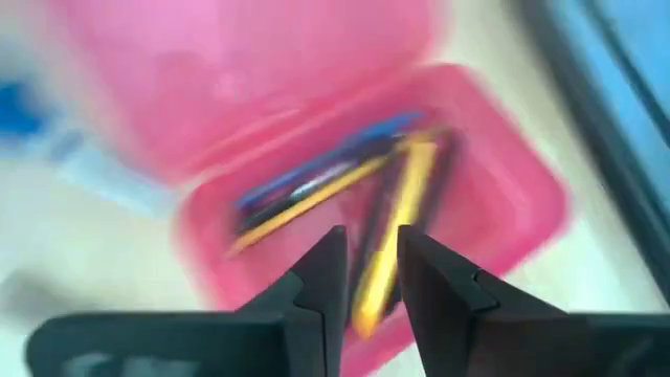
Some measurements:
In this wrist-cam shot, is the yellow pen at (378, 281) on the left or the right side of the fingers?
right
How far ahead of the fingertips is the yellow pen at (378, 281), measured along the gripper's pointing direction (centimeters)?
7.4 centimeters
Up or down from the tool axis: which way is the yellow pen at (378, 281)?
down
